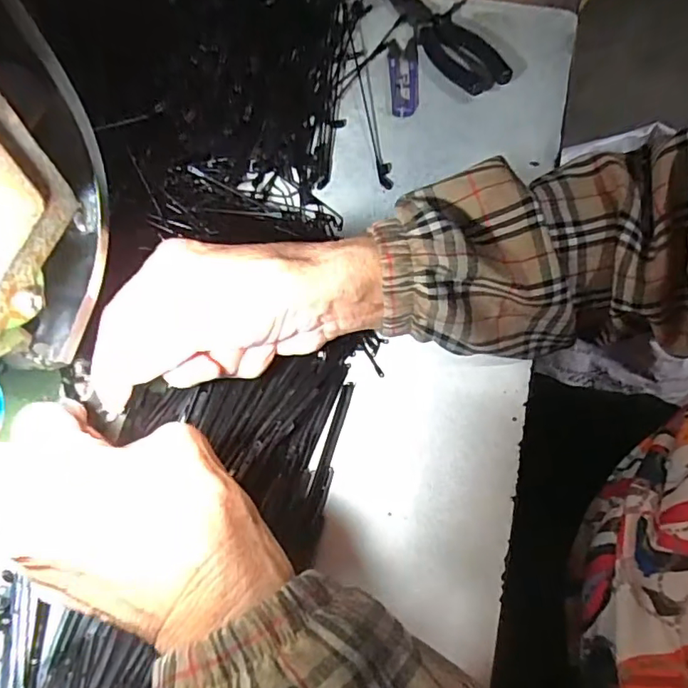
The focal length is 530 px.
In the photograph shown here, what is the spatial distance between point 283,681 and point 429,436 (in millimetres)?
172

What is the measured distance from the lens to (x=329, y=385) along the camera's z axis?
1.069ft

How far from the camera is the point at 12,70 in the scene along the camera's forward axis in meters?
0.22

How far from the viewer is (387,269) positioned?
267 mm

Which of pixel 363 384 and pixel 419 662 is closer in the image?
pixel 419 662

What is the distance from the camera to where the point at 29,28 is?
21.4 centimetres

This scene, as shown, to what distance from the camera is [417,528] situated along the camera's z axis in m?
0.28

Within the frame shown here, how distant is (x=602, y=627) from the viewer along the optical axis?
1.005 ft

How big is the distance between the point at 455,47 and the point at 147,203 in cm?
30.0

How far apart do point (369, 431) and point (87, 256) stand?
16.8 centimetres

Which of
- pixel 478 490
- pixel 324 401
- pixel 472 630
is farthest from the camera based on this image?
pixel 324 401

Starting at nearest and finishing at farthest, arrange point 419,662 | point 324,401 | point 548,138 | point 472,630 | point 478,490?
point 419,662
point 472,630
point 478,490
point 324,401
point 548,138

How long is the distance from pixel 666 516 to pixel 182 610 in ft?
0.87

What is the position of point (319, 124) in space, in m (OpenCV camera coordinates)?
(-0.015, -0.173, 0.445)

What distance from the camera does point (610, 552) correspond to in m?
0.31

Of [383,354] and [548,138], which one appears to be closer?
[383,354]

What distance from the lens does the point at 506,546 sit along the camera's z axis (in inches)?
10.57

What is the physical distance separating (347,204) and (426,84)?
150 millimetres

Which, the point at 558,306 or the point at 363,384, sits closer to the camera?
the point at 558,306

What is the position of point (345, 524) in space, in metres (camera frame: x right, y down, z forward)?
(0.003, 0.102, 0.288)

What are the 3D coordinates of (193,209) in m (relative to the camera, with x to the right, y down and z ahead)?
(-0.099, -0.088, 0.385)

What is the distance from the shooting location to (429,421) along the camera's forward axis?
31.4cm

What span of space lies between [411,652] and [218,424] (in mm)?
173
